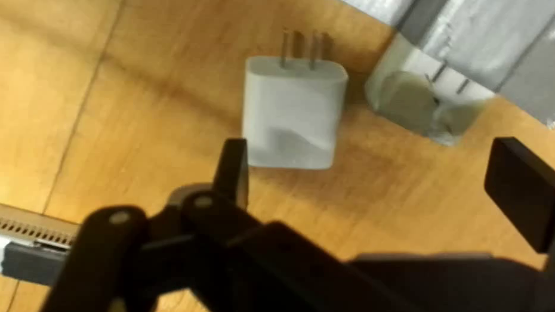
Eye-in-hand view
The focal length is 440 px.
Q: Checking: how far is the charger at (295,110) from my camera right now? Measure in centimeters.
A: Roughly 17.5cm
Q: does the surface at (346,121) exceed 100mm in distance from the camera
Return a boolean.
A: True
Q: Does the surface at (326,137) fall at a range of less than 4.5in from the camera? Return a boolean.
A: False
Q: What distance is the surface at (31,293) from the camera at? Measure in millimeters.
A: Roughly 260mm
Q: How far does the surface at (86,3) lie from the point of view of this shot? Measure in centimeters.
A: Roughly 17.8cm
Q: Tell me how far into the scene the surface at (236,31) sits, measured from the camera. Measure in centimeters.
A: Roughly 18.6cm
